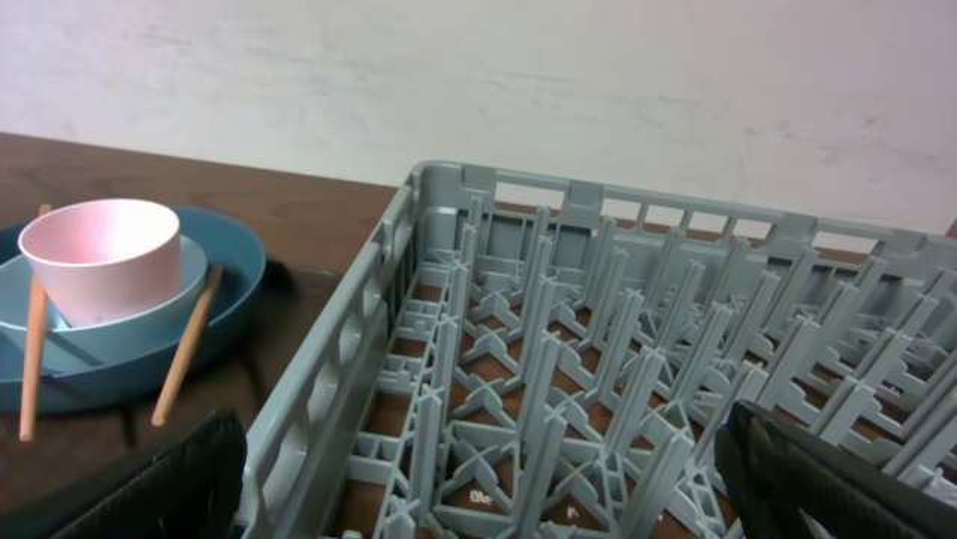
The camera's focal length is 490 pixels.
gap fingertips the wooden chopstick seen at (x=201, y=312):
0.248 m.
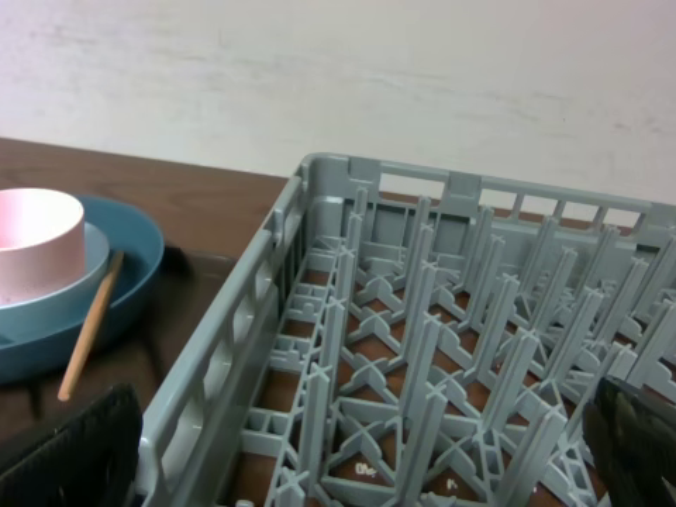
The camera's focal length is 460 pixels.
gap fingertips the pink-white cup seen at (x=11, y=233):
0.309 m.
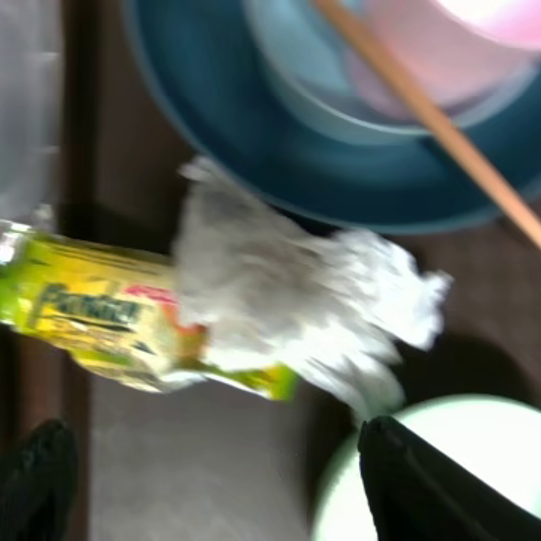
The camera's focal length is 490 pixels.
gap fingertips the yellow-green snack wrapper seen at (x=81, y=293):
0.112 m.
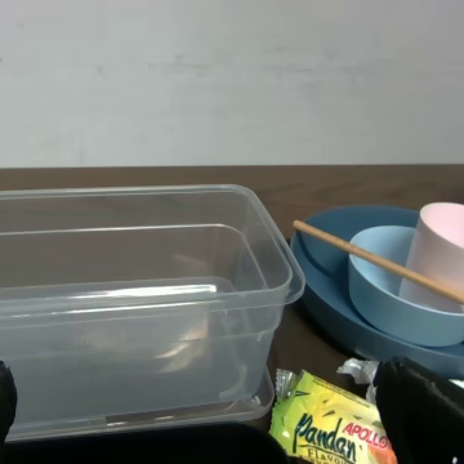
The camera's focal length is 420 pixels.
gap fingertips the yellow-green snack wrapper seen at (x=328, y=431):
0.176 m.
